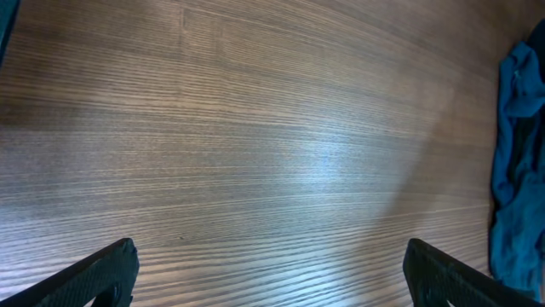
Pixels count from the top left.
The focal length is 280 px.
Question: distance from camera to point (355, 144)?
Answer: 36.8 centimeters.

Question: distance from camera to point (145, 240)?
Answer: 24.0 centimeters.

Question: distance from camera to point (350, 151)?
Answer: 36.3 centimeters.

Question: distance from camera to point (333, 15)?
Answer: 34.5 centimeters.

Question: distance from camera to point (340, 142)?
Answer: 35.4 centimeters.

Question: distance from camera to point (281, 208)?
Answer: 31.1 centimeters.

